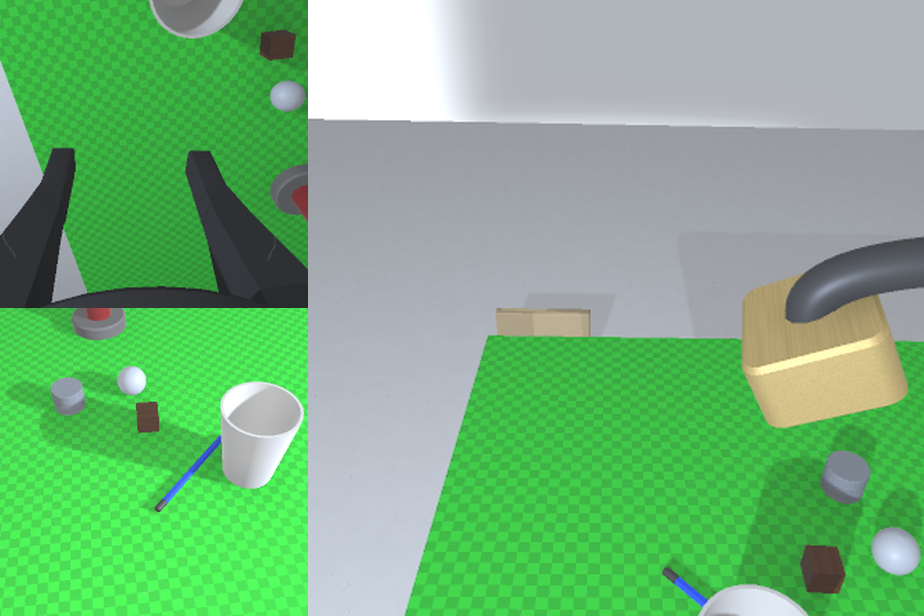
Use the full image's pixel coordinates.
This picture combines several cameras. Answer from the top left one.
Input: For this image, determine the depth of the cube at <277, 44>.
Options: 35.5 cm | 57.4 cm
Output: 35.5 cm
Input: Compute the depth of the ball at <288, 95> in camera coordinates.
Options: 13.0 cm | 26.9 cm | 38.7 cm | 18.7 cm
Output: 38.7 cm
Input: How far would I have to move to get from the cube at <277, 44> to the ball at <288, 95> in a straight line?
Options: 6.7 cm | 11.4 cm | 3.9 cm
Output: 6.7 cm
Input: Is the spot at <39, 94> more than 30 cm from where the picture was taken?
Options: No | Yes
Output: Yes
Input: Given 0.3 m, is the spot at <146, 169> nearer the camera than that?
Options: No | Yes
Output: No
